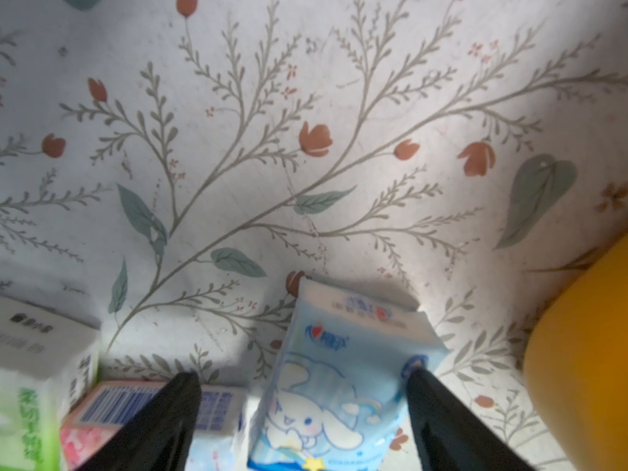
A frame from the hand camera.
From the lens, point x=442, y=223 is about 101 mm away.
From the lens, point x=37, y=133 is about 90 mm away.
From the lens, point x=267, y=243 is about 103 mm away.
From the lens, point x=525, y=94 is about 87 mm away.
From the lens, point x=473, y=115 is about 89 mm away.
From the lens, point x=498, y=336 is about 116 mm away.
